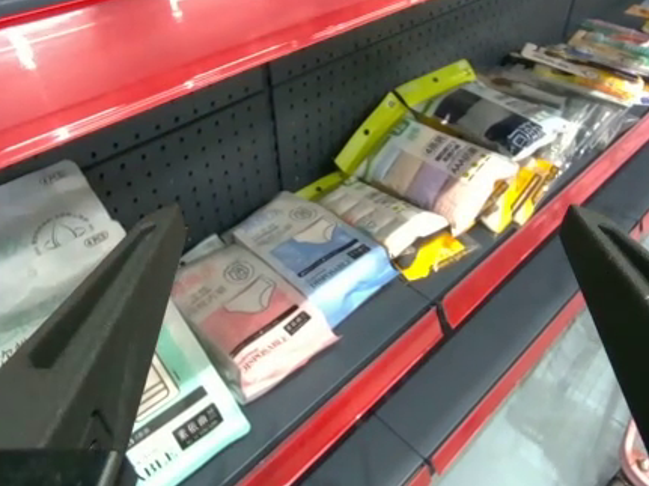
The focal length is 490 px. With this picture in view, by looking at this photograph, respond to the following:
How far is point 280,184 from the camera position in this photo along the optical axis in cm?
77.8

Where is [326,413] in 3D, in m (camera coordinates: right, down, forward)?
(0.002, 0.179, 0.522)

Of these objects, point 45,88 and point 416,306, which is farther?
point 416,306

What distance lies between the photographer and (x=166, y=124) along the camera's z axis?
1.992 ft

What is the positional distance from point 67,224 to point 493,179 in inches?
20.54

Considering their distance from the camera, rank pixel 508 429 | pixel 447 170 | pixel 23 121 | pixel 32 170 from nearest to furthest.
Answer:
pixel 23 121
pixel 32 170
pixel 447 170
pixel 508 429

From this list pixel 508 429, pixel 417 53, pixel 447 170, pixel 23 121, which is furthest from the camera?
pixel 508 429

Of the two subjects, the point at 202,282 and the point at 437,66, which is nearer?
the point at 202,282

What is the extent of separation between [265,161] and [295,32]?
0.52 m

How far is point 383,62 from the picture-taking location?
31.61 inches

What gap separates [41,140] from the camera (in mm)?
170

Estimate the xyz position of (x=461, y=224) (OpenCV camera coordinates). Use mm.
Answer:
(183, -24, 657)

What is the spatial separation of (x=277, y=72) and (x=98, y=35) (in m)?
0.52

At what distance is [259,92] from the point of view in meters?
0.67

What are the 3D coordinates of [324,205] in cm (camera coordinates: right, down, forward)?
(0.0, -5.3, 70.7)

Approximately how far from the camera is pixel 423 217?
65.6 centimetres

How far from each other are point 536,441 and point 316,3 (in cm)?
104.0

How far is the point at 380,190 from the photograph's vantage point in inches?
29.64

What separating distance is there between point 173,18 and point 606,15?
141.1 centimetres

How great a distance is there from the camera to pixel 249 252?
632mm

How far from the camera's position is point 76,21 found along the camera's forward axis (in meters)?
0.17

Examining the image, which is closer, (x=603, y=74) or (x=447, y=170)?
(x=447, y=170)

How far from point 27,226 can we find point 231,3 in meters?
0.42
